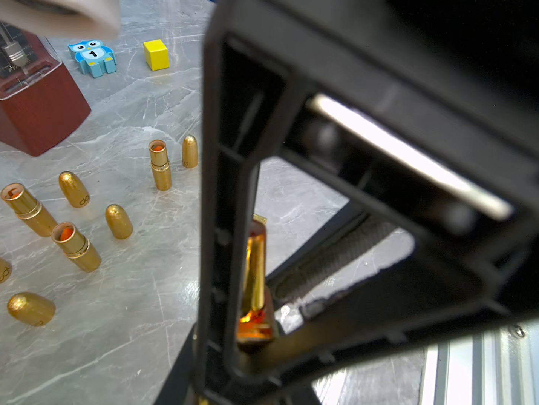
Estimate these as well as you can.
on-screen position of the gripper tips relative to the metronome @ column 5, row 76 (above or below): Below.
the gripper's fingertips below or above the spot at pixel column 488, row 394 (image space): Above.
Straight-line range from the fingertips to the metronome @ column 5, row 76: 31.1 centimeters.
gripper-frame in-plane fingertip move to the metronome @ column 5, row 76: 22.5 centimeters to the left and 6.9 centimeters up.
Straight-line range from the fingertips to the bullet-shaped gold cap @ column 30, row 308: 17.9 centimeters.
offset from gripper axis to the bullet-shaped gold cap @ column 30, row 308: 15.1 centimeters to the left and 6.9 centimeters down.
